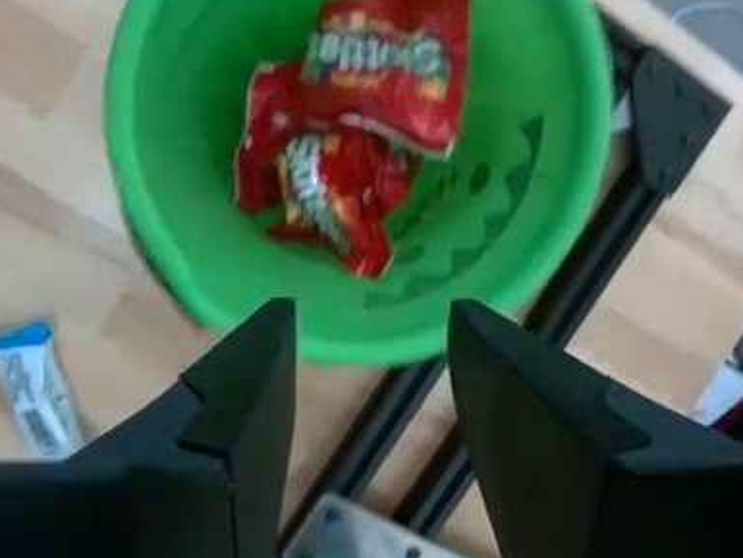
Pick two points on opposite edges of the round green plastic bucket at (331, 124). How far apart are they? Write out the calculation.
Physical size ≈ 16.5 cm
Edge pixels: (107, 124), (606, 124)
Size in the image = 606 - 107 = 499 px
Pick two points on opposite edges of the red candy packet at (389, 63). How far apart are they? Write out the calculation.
Physical size ≈ 6.4 cm
Edge pixels: (306, 58), (466, 69)
Size in the image = √((466 - 306)² + (69 - 58)²) = 160 px
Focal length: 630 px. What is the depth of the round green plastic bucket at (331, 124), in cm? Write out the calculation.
Depth = focal length × physical size / size in the image = 630 × 16.5 / 499 = 20.8 cm
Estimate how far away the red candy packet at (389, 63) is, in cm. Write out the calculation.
Depth = focal length × physical size / size in the image = 630 × 6.4 / 160 = 25.2 cm
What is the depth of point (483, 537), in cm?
38.5
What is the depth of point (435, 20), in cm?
24.9
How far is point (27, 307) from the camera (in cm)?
33.4
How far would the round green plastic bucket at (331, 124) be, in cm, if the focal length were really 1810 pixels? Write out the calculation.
Depth = focal length × physical size / size in the image = 1810 × 16.5 / 499 = 59.8 cm
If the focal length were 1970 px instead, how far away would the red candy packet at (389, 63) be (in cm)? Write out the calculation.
Depth = focal length × physical size / size in the image = 1970 × 6.4 / 160 = 78.8 cm
